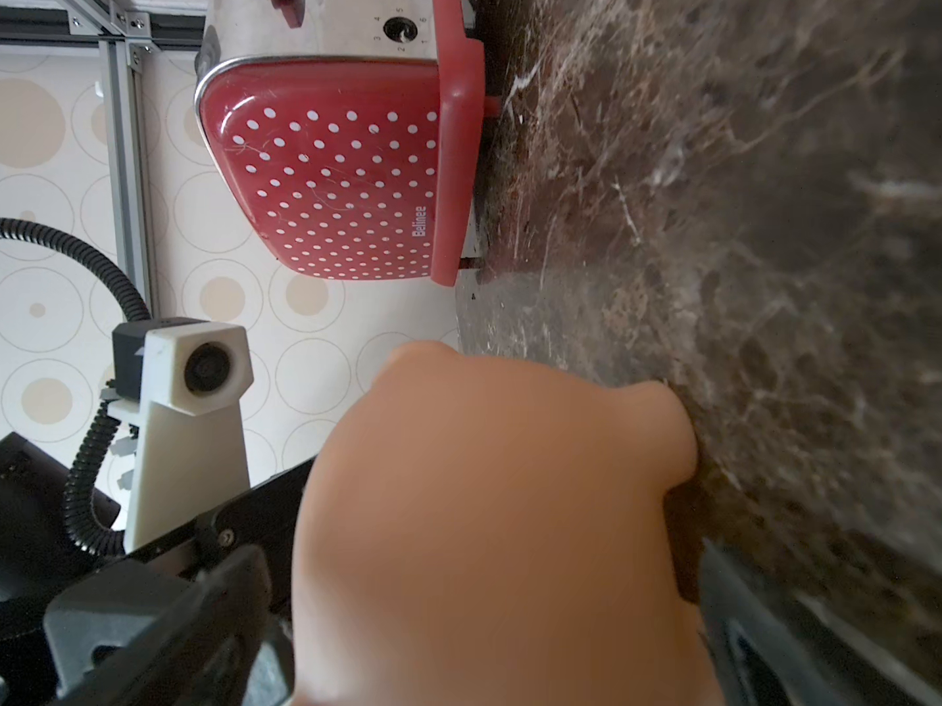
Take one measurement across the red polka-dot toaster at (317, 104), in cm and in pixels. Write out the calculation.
Actual size ~ 17.4 cm
Opposite edges: (195, 104), (485, 104)
Apparent size = 485 - 195 = 290 px
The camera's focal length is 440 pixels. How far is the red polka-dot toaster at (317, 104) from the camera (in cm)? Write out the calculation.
Depth = focal length * actual size / apparent size = 440 * 17.4 / 290 = 26.4 cm
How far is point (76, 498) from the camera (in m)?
0.192
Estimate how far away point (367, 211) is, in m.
0.348
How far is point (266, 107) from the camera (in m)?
0.258
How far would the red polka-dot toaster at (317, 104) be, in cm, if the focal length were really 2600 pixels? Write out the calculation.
Depth = focal length * actual size / apparent size = 2600 * 17.4 / 290 = 156.0 cm
